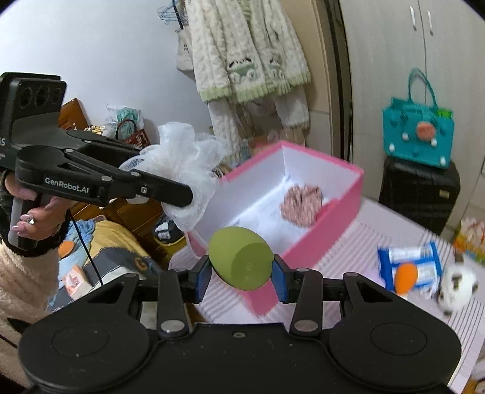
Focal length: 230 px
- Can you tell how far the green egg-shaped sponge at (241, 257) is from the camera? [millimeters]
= 135
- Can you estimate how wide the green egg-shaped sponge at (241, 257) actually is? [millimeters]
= 47
